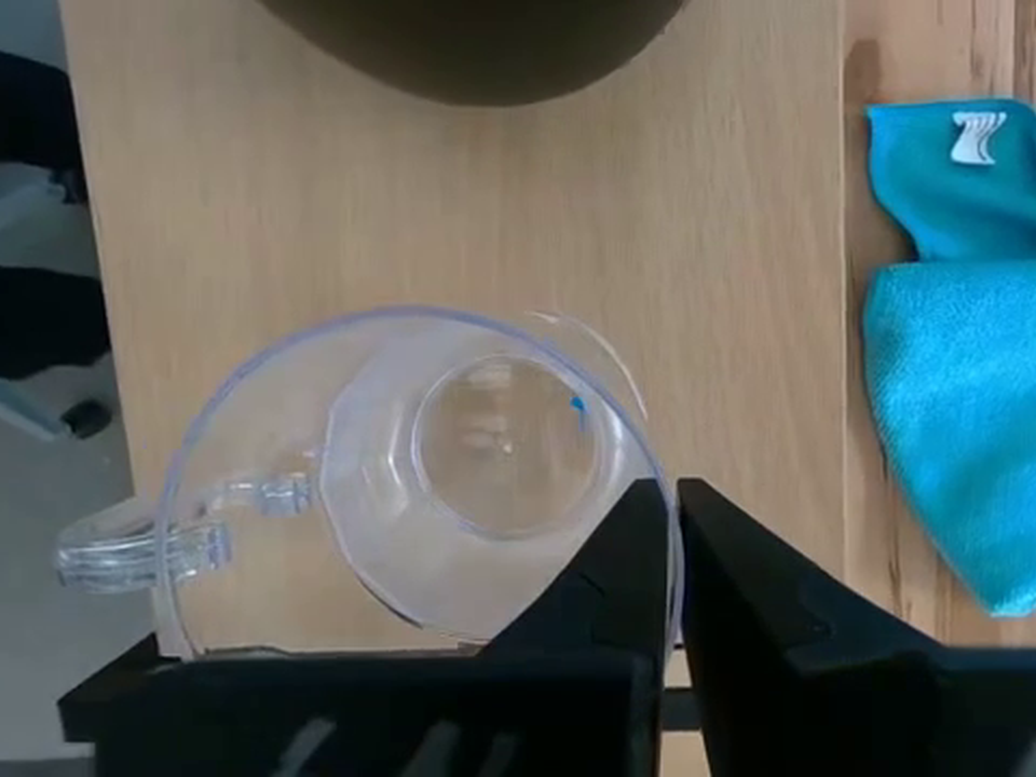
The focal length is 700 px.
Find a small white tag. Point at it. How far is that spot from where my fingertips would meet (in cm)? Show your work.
Where the fingertips would meet: pixel (678, 510), depth: about 10.9 cm
Small white tag: pixel (976, 126), depth: about 29.9 cm
Forward = object depth - fingertip depth = 29.9 - 10.9 = 19.0 cm
Right of the fingertips: about 14.7 cm
Down from the fingertips: about -13.2 cm
Straight-line distance = sqrt(forward^2 + right^2 + down^2) = sqrt(19.0^2 + 14.7^2 + (-13.2)^2) = 27.4 cm
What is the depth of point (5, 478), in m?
1.187
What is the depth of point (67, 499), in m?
1.191
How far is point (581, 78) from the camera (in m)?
0.142
